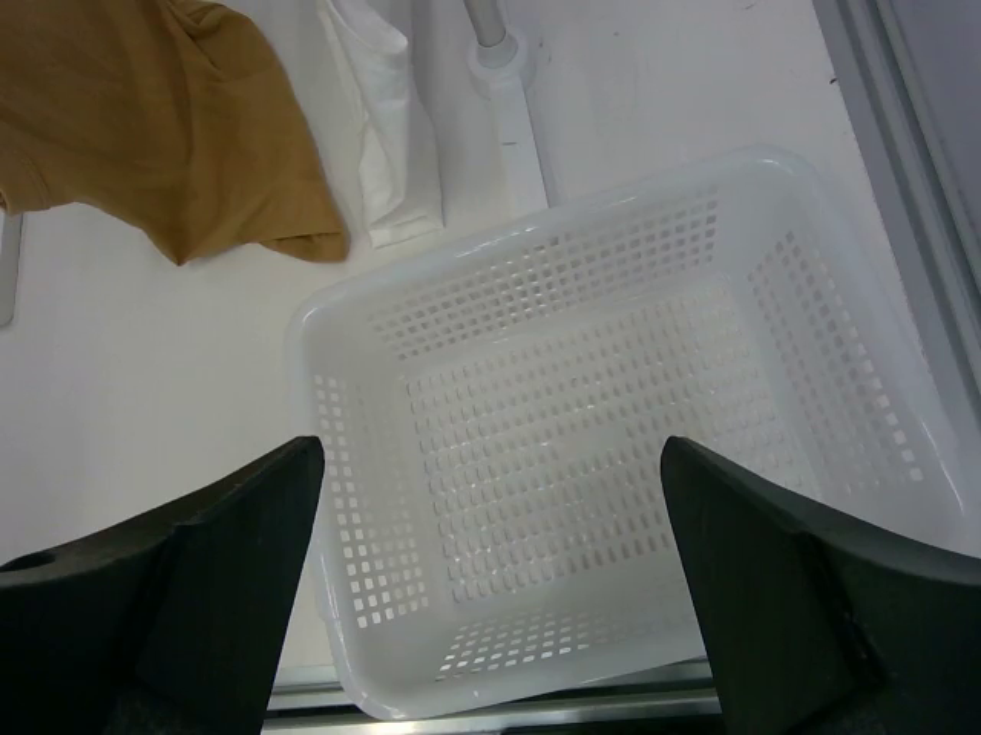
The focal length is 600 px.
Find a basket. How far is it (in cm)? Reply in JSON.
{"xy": [495, 383], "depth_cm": 46.0}
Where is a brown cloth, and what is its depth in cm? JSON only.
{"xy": [150, 111], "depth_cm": 51.6}
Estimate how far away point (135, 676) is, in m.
0.07
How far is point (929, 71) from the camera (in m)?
0.47
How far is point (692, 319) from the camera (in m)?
0.44
